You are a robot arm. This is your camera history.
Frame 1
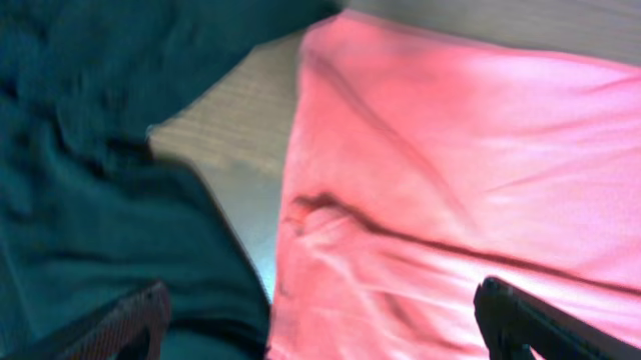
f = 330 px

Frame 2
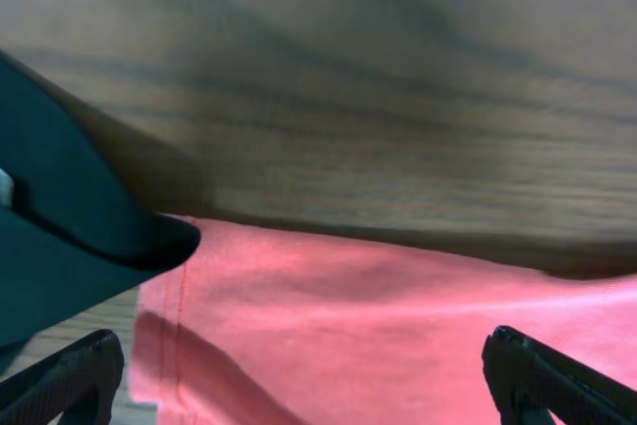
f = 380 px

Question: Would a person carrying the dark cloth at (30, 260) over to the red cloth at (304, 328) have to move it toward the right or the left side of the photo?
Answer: Right

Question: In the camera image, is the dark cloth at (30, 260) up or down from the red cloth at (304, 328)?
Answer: Up

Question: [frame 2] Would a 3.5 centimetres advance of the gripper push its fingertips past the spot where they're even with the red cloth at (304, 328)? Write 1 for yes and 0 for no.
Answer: 0

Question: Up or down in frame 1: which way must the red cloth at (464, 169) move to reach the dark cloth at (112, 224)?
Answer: Down

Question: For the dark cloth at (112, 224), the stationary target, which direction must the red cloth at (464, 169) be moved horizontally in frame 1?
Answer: Left

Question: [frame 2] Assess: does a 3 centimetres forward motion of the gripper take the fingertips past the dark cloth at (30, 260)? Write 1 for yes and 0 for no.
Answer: 0

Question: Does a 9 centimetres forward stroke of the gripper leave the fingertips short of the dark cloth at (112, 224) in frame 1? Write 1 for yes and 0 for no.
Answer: 1

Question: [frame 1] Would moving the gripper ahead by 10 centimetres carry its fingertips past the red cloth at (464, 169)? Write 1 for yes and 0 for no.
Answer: 0

